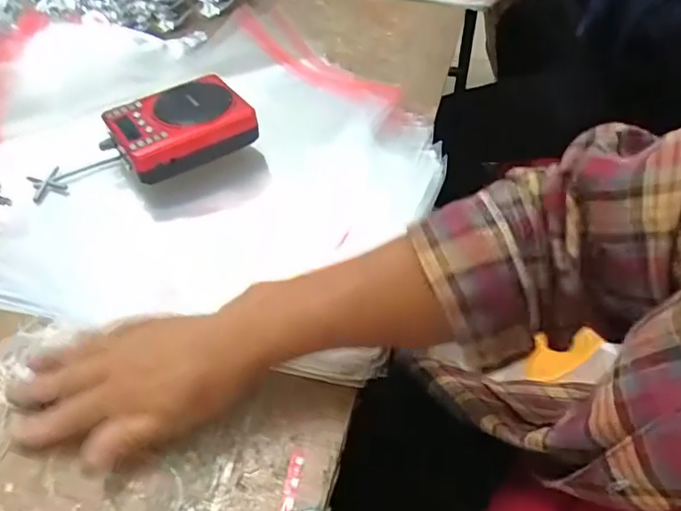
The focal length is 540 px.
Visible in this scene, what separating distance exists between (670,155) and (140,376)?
0.987 ft

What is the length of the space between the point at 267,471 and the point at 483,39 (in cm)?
180.7

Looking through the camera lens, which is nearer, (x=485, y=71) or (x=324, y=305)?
(x=324, y=305)

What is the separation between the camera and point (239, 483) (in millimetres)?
320

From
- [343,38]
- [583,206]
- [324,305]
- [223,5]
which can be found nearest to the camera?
[583,206]

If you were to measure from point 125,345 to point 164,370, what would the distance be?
0.114 feet

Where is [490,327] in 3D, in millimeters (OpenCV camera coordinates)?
(82, 39, 293)

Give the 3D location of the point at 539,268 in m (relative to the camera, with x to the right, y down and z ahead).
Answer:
(0.109, 0.007, 0.297)

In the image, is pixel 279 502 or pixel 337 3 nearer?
pixel 279 502

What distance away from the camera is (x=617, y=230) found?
0.25 metres

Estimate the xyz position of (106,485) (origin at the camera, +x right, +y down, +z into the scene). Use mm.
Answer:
(-138, 136, 319)

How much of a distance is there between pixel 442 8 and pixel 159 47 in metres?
0.39

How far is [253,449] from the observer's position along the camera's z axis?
33.4 cm

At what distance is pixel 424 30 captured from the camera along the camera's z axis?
754 mm

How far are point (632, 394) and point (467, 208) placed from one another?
138 millimetres

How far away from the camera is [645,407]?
210mm

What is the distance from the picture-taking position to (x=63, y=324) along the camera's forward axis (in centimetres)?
39.0

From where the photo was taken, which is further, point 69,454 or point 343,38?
point 343,38

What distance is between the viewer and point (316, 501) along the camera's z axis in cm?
31.2

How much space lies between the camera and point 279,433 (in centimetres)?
33.9

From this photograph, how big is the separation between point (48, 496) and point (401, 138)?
405 mm

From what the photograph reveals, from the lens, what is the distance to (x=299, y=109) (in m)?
0.58

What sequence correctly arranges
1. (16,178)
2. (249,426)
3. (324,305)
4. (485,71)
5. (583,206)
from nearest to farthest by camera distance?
(583,206), (324,305), (249,426), (16,178), (485,71)
